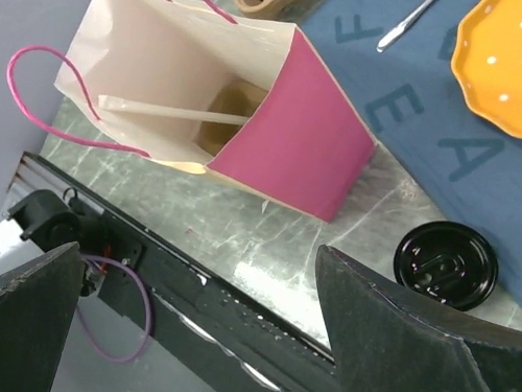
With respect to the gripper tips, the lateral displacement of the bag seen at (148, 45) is 6.3 centimeters to the left.
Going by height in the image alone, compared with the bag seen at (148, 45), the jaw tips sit lower.
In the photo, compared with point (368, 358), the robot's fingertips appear higher.
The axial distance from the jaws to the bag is 31.7 centimeters.
